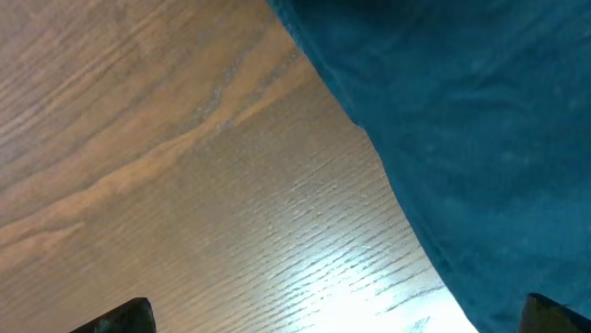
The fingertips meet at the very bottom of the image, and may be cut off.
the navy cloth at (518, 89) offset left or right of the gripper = 10.9 cm to the right
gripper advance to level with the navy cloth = 15.4 cm
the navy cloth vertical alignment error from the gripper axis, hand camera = 3.5 cm up
